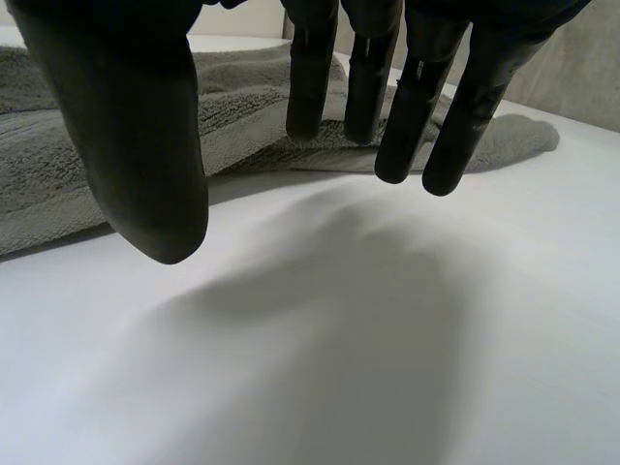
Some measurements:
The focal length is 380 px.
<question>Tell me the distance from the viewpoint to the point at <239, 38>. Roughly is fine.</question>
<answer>80 cm</answer>
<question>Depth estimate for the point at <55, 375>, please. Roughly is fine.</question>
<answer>11 cm</answer>
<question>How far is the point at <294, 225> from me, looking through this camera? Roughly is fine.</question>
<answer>18 cm</answer>
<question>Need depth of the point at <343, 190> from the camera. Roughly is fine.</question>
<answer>22 cm</answer>
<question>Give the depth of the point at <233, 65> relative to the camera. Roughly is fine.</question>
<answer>33 cm</answer>
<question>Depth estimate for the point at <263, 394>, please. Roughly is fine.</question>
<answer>11 cm</answer>
